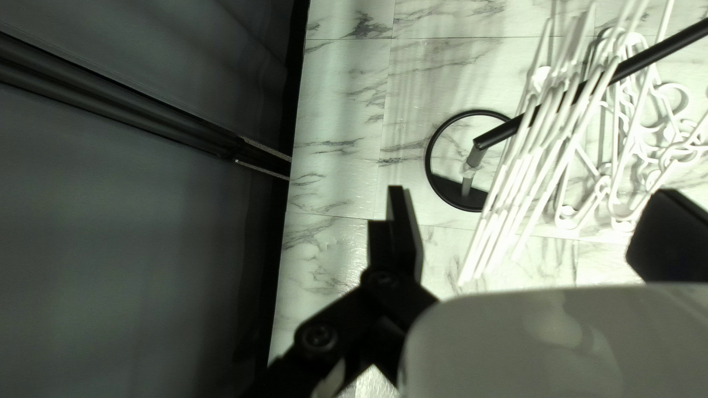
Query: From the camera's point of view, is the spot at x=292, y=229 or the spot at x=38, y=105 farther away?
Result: spot at x=292, y=229
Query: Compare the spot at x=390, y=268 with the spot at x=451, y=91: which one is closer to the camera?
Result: spot at x=390, y=268
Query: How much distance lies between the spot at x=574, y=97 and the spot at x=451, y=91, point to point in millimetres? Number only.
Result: 386
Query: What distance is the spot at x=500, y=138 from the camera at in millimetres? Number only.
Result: 289
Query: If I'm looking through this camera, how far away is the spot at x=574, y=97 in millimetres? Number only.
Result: 280
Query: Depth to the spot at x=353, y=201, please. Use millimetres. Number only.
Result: 675
